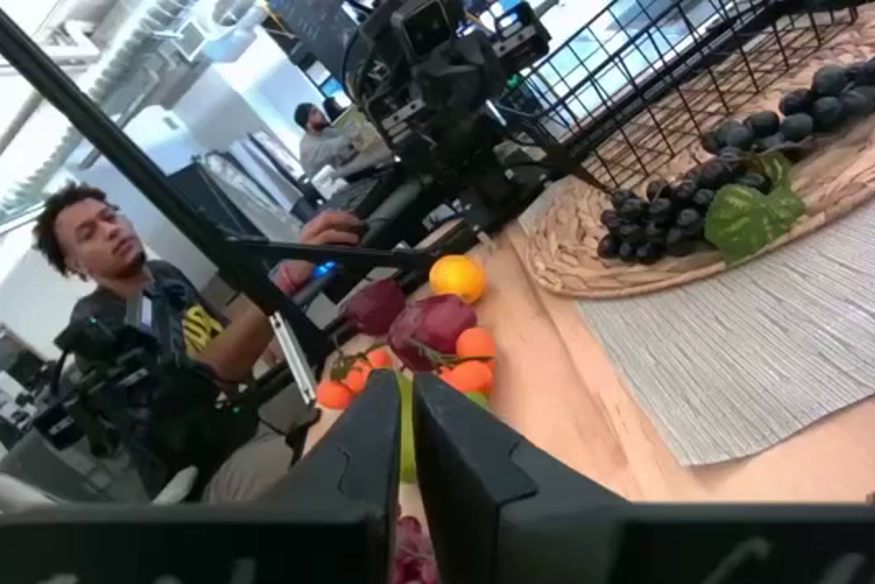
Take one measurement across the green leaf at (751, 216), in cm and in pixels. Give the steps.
Physical size ≈ 4.6 cm
Edge pixels: (724, 187), (772, 239)
Size in pixels = √((772 - 724)² + (239 - 187)²) = 71 px
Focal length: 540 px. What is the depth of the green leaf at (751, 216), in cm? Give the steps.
Depth = focal length · physical size / size in pixels = 540 · 4.6 / 71 = 35.0 cm
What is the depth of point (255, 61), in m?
4.450
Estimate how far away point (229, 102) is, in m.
4.419
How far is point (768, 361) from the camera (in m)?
0.298
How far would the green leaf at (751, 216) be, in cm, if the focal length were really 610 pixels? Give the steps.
Depth = focal length · physical size / size in pixels = 610 · 4.6 / 71 = 39.5 cm
